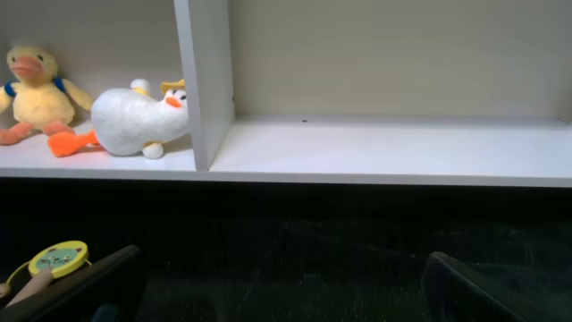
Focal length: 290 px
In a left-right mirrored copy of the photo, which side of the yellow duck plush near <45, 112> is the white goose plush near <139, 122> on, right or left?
Left
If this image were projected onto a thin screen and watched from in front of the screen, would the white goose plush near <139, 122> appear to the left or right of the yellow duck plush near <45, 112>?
Right
